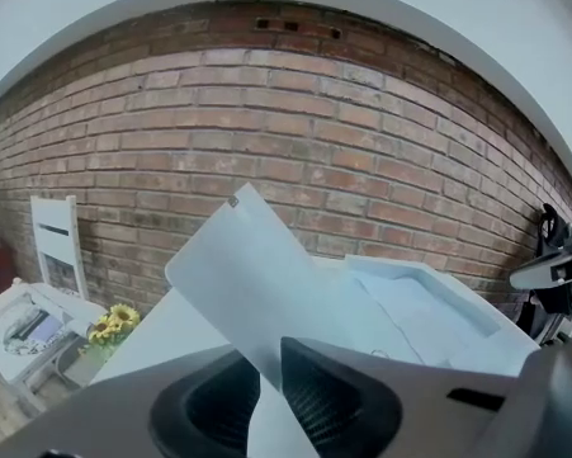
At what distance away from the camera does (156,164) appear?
1.502 ft

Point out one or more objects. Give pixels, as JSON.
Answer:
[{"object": "sheet", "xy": [236, 264]}]

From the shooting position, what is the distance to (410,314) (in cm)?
30.7

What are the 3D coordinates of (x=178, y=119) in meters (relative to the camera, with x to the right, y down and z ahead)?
(-0.280, -0.299, 0.434)

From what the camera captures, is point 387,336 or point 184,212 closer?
point 387,336

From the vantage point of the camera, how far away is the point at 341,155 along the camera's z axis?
0.474m

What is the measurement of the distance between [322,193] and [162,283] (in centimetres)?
57.7

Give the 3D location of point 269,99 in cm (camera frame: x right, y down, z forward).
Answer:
(-3.6, -32.6, 43.5)

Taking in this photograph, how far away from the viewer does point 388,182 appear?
1.616 feet

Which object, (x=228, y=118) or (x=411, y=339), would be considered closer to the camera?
(x=411, y=339)

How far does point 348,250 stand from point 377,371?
1.629ft

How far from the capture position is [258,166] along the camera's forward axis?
1.558ft

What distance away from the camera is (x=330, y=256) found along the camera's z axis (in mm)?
539

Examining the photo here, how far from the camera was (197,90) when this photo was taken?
1.372 ft

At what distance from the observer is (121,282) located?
21.40 inches

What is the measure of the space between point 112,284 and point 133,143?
0.528m

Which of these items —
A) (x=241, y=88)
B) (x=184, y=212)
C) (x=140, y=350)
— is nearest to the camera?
(x=140, y=350)

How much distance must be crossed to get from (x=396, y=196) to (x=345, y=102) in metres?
0.283
